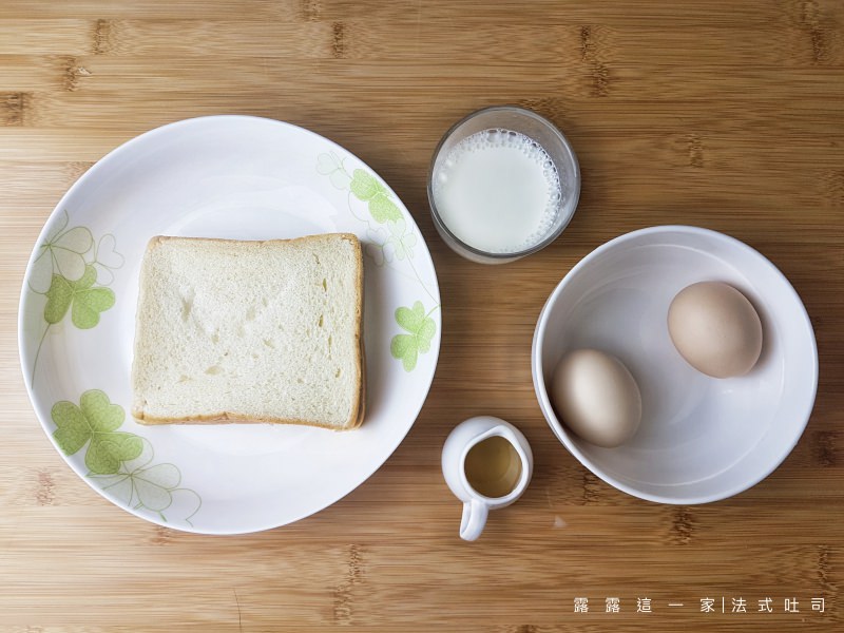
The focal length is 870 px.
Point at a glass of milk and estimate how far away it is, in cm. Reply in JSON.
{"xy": [502, 184], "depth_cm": 44.9}
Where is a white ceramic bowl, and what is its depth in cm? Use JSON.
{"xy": [673, 392], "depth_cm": 45.8}
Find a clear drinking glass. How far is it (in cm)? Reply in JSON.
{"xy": [536, 135], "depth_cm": 45.5}
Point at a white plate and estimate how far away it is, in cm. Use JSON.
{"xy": [103, 319], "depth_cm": 46.2}
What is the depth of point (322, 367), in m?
0.456
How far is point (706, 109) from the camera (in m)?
0.485
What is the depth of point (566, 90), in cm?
48.3
